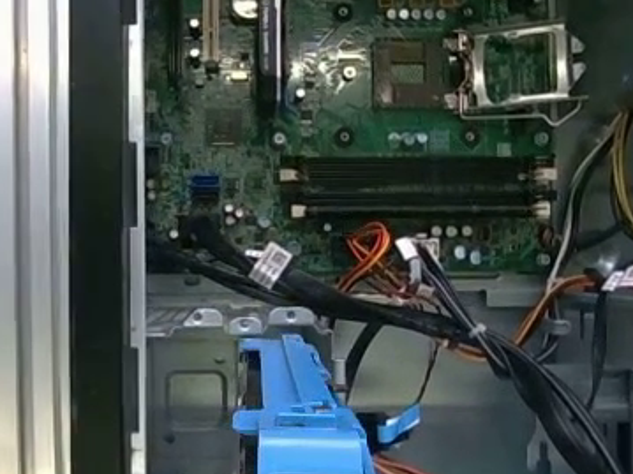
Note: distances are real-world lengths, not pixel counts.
Checking: how far is the spot at pixel (238,154) from the spot at pixel (134,214)? 16.1 centimeters
What's the distance from my viewpoint to the spot at pixel (552,178)? 41.4 centimeters
How far is the spot at pixel (175,117) from me, looking through this camera? 40.7 centimeters
Distance from camera to the spot at pixel (238,154): does it exceed 100 centimeters? (Y/N) N
